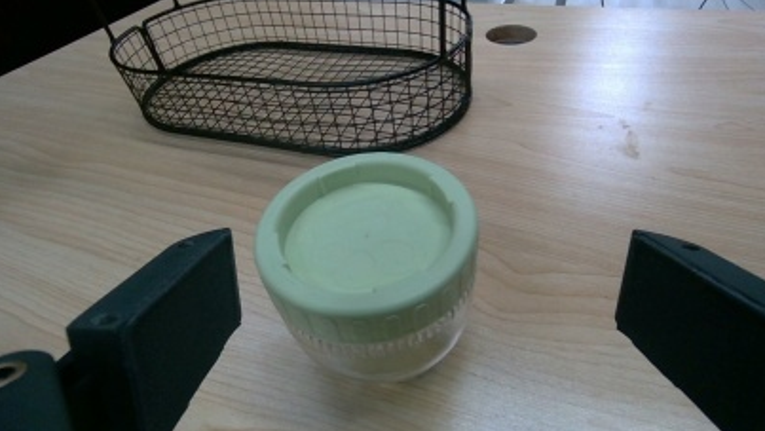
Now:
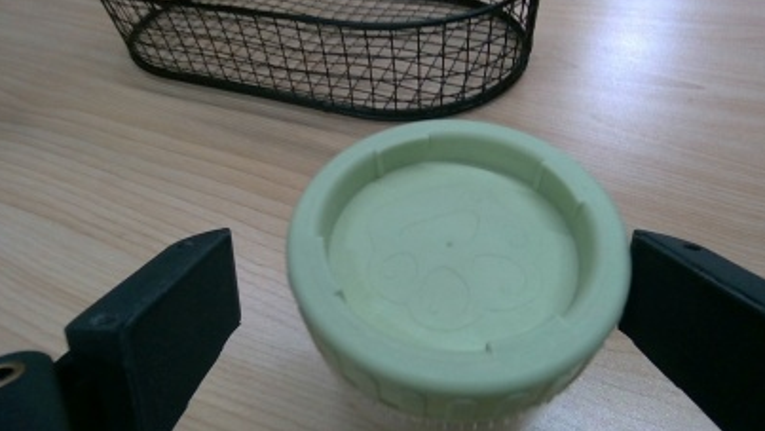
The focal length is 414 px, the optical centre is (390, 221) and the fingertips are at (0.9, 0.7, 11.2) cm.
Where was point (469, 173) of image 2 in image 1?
[386, 189]
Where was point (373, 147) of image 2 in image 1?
[316, 174]
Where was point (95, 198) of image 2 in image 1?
[117, 231]
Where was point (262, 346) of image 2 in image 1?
[254, 335]
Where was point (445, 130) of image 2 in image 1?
[367, 159]
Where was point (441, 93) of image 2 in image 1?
[395, 133]
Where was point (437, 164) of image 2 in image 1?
[365, 184]
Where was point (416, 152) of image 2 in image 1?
[349, 177]
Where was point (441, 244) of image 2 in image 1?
[361, 236]
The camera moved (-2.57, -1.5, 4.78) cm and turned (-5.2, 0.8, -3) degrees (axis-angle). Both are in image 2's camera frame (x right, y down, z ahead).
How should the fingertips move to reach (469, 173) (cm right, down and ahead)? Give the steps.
In image 1: (386, 189)
Lens distortion: small
Corrected for the turn = (386, 189) rotated by (5.2, -0.8, 3) degrees = (383, 151)
Shift in x = 383 - 469 = -86 px
Pixels from centre = 383 - 390 = -7 px
Depth = (focal length · move right - pixels from centre · move ahead) / shift = (414 · (-2.57) - (-7) · 4.78) / (-86) = (-1063.98 - (-33.46)) / (-86) = -1030.52 / (-86) = 12.0 cm
Right of the camera = (x - centre x) · depth / focal length = (469 - 390) · 12.0 / 414 = 2.3 cm
Down from the camera = (y - centre y) · depth / focal length = (173 - 221) · 12.0 / 414 = -1.4 cm
Offset = (right, down, depth) - fingertips = (2.3, -1.4, 12.0) - (0.9, 0.7, 11.2) = (1.4, -2.1, 0.8) cm
Between the fingers? maybe
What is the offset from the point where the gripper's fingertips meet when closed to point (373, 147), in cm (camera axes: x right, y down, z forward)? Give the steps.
In image 1: (316, 174)
Lens distortion: small
Corrected for the turn = (316, 174) rotated by (5.2, -0.8, 3) degrees = (312, 131)
Shift in x = 312 - 373 = -61 px
Pixels from centre = 312 - 390 = -78 px
Depth = (focal length · move right - pixels from centre · move ahead) / shift = (414 · (-2.57) - (-78) · 4.78) / (-61) = (-1063.98 - (-372.84)) / (-61) = -691.14 / (-61) = 11.3 cm
Right of the camera = (x - centre x) · depth / focal length = (373 - 390) · 11.3 / 414 = -0.5 cm
Down from the camera = (y - centre y) · depth / focal length = (147 - 221) · 11.3 / 414 = -2.0 cm
Offset = (right, down, depth) - fingertips = (-0.5, -2.0, 11.3) - (0.9, 0.7, 11.2) = (-1.4, -2.7, 0.1) cm
Between the fingers? no
